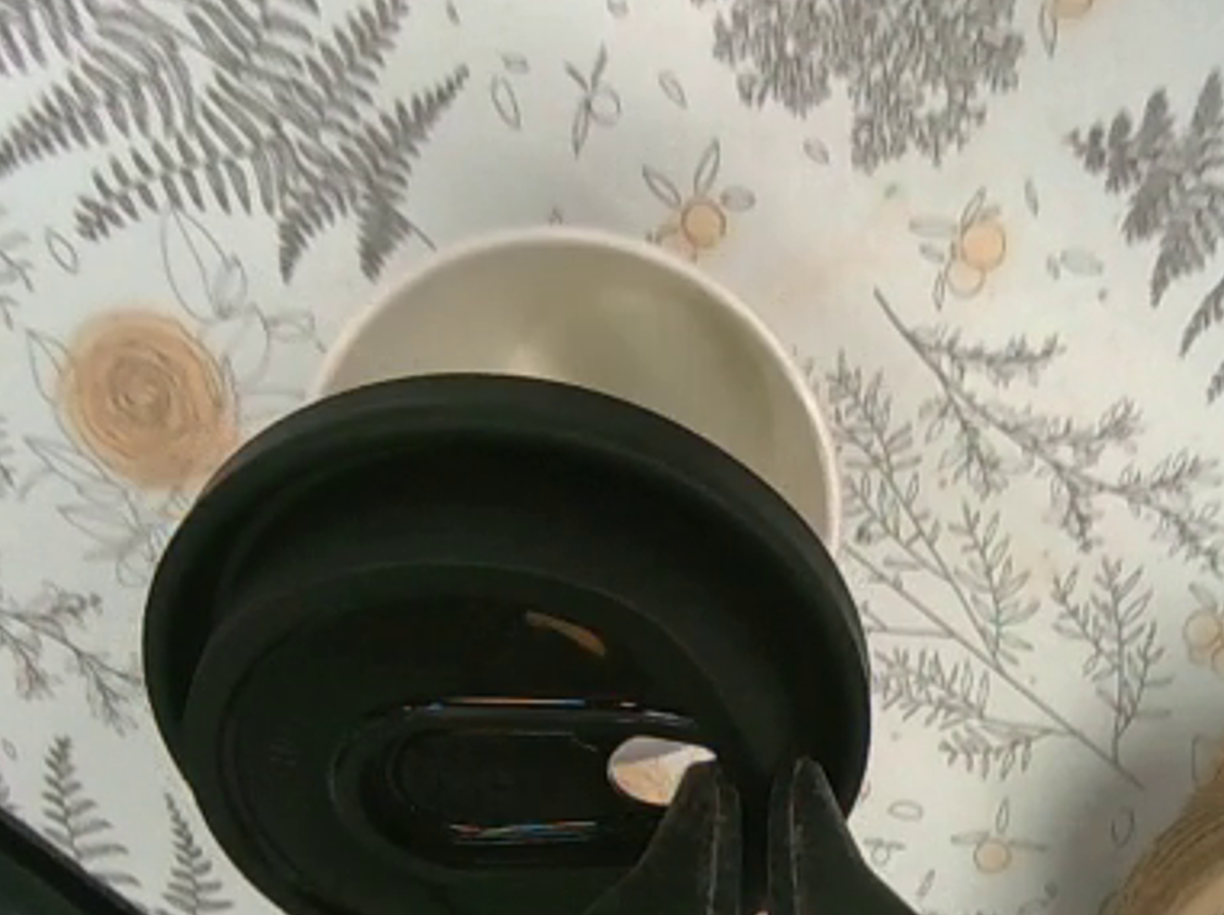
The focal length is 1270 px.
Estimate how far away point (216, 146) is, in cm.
27.1
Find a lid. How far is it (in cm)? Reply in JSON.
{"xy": [444, 589], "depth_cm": 13.1}
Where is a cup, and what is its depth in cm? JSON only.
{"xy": [444, 316], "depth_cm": 20.6}
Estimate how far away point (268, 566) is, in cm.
13.7
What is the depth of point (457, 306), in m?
0.206
